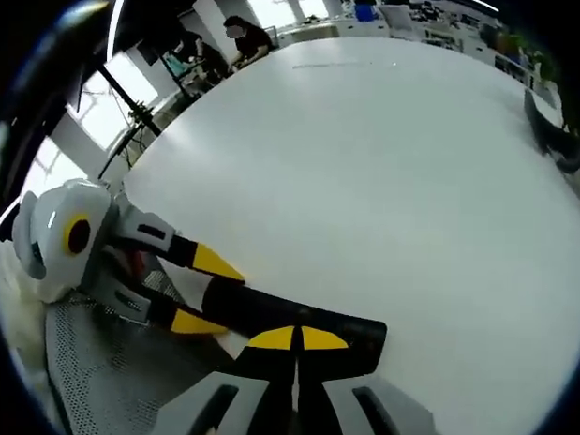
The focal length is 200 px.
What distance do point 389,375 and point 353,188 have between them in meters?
0.161

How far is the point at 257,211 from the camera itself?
20.5cm

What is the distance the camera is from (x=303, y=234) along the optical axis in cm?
17.2

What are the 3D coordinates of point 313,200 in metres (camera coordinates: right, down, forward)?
(0.022, -0.017, 0.188)

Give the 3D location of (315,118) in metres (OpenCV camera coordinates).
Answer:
(0.036, -0.146, 0.264)

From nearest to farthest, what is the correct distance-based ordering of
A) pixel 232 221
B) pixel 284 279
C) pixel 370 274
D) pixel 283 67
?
pixel 370 274, pixel 284 279, pixel 232 221, pixel 283 67

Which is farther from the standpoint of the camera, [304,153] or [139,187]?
[139,187]

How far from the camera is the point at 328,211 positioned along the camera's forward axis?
176mm

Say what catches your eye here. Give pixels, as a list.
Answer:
- dark curved planter (552,139)

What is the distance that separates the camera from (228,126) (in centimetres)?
35.8

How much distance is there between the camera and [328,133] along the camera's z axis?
23.4cm

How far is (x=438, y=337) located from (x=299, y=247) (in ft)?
0.448

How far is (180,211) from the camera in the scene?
261mm

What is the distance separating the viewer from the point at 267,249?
176 mm

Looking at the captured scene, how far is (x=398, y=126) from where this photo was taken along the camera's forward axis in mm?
204

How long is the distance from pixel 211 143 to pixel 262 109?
119mm

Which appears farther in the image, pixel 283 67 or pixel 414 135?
pixel 283 67

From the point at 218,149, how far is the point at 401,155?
0.918 feet
